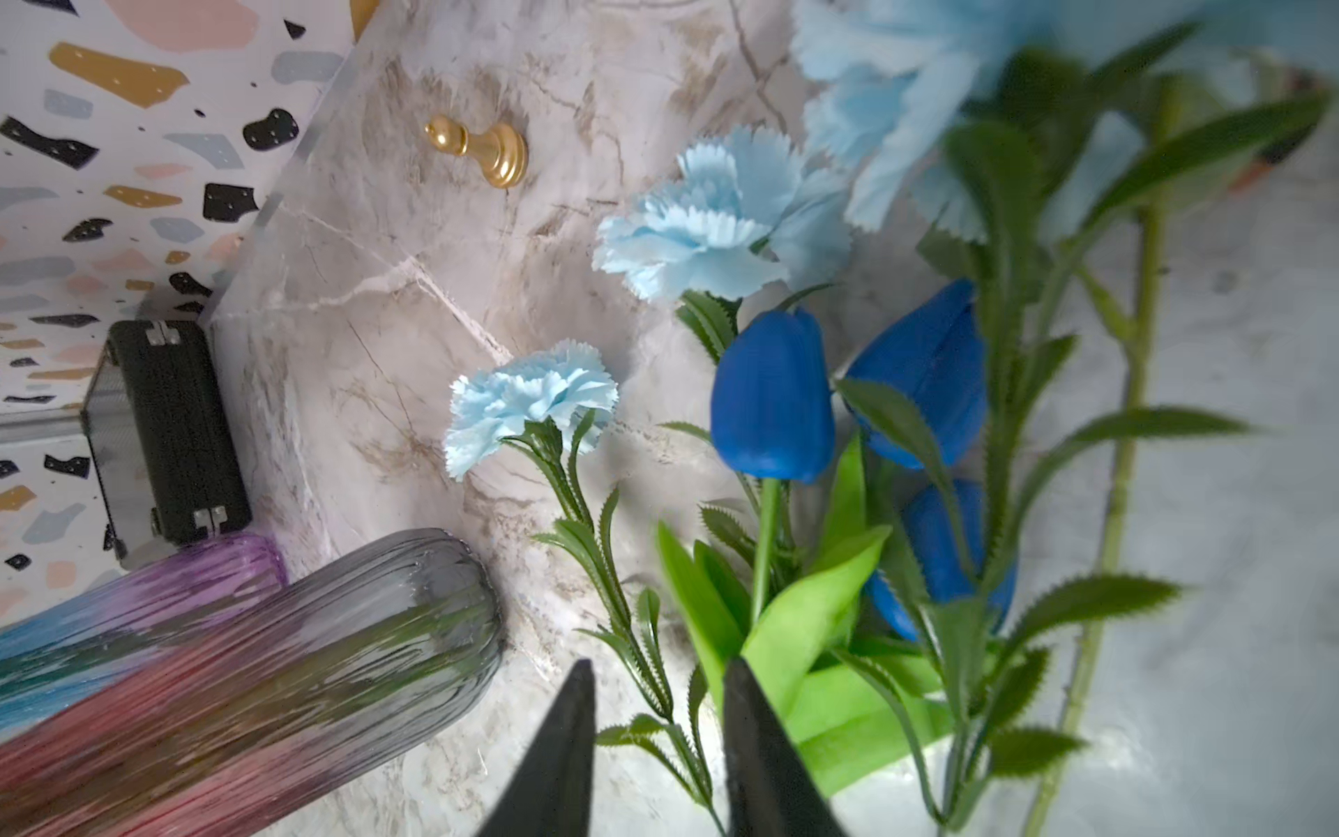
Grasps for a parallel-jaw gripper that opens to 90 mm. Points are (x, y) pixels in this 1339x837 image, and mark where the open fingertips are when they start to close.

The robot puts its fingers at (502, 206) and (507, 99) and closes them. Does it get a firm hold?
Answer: Yes

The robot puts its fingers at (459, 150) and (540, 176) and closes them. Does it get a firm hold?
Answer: Yes

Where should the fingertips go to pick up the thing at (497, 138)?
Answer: [[478, 92], [515, 211]]

